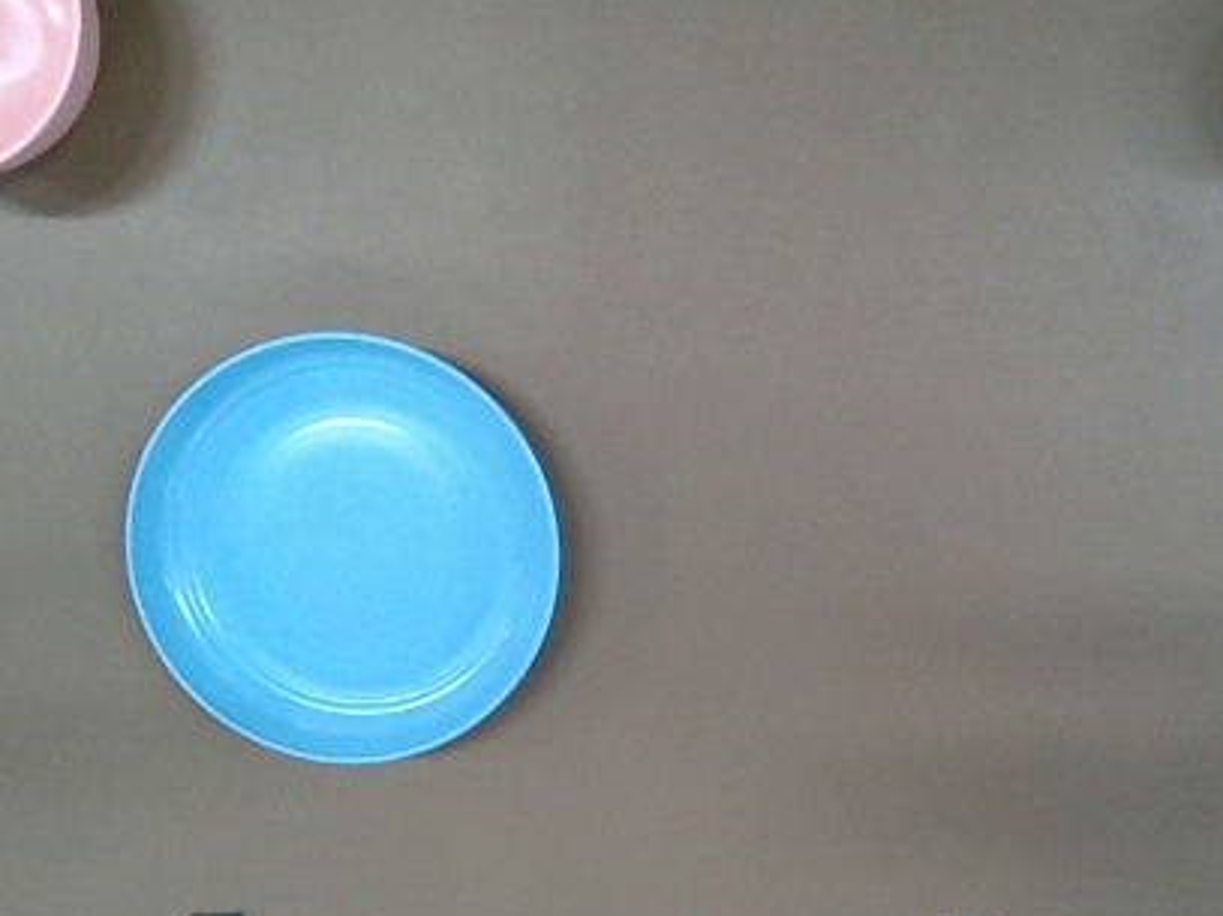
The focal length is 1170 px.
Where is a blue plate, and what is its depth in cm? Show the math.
Location: (347, 548)
Opposite edges: (124, 549), (563, 549)
Span in the image = 563 - 124 = 439 px
Actual span ≈ 20.1 cm
Distance = focal length · actual span / span in the image = 1170 · 20.1 / 439 = 53.6 cm
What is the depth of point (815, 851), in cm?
56.7
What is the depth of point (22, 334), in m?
0.54
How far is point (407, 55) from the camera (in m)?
0.52
